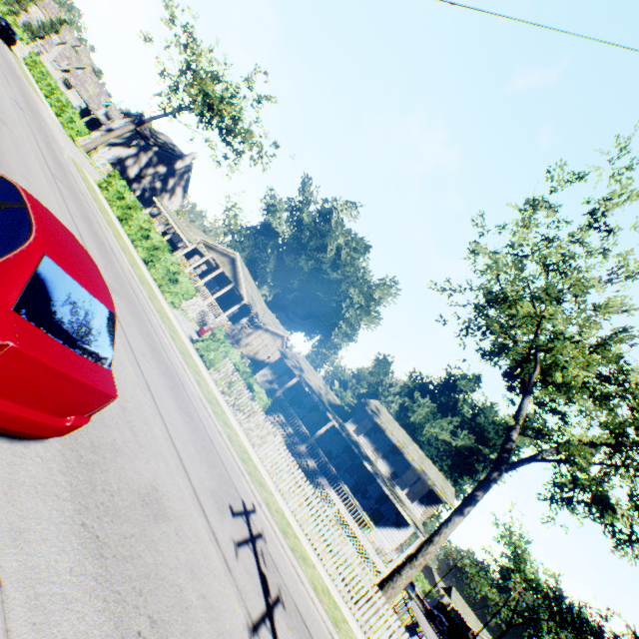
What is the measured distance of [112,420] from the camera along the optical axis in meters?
5.75

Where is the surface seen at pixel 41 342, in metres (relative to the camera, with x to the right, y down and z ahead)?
(-2.65, 0.22, 3.04)

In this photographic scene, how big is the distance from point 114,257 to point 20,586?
14508 millimetres

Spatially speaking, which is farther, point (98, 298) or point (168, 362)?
point (168, 362)

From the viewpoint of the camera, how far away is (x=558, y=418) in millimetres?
20172

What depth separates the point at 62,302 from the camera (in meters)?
3.48

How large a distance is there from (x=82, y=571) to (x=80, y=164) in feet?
98.8

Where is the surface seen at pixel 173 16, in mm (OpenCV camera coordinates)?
(-16724, -34648, 36531)

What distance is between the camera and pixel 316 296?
218 feet

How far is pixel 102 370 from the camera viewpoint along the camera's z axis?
388 cm

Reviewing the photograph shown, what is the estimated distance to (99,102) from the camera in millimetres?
61312

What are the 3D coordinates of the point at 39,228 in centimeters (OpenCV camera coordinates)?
(-318, -104, 362)

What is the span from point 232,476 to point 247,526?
1.74 meters

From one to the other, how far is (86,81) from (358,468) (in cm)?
7916

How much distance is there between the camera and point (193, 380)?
12523mm

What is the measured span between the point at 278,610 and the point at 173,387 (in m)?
6.36

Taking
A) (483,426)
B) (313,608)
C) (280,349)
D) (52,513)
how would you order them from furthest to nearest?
(483,426) → (280,349) → (313,608) → (52,513)

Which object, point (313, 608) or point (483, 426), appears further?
point (483, 426)

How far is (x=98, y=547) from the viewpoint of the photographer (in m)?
3.77

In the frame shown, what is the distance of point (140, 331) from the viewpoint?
1069 centimetres

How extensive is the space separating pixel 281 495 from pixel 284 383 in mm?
21095

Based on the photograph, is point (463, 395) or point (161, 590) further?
point (463, 395)

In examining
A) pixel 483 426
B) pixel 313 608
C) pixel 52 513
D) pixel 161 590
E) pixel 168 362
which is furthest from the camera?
pixel 483 426
